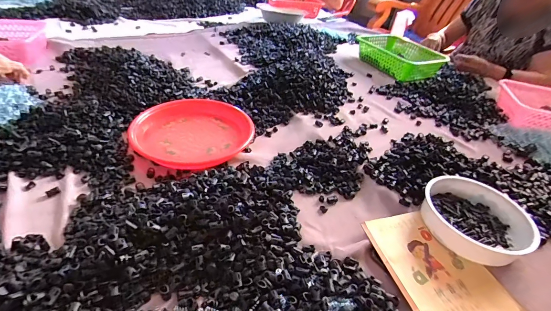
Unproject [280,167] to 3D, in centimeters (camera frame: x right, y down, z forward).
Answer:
(0.9, 2.4, 58.2)

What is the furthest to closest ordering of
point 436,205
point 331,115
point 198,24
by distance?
1. point 198,24
2. point 331,115
3. point 436,205

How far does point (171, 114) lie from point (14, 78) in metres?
0.47

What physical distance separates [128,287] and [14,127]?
1.512 ft

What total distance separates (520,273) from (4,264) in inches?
27.95

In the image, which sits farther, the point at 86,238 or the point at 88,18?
the point at 88,18

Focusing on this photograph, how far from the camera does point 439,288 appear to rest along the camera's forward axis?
41.6cm

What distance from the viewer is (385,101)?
886 mm

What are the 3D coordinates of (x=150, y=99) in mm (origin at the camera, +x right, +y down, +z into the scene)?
(-319, -142, 740)

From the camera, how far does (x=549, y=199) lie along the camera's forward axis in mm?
594

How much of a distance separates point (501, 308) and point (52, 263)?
0.59m

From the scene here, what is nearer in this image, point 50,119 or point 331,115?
point 50,119

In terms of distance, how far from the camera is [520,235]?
0.48 meters

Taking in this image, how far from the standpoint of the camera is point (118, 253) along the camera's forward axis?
0.37m

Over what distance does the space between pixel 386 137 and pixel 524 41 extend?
2.900ft

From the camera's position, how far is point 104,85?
739 mm

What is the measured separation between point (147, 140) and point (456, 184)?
0.62 m

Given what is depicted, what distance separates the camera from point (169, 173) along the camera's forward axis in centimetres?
56.3

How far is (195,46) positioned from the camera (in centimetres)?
115.0

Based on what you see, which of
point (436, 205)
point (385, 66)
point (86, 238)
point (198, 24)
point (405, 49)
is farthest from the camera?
point (198, 24)

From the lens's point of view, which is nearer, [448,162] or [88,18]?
[448,162]

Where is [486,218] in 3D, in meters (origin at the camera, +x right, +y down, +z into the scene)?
(0.374, 0.111, 0.514)

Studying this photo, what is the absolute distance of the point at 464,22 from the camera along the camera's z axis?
4.340ft
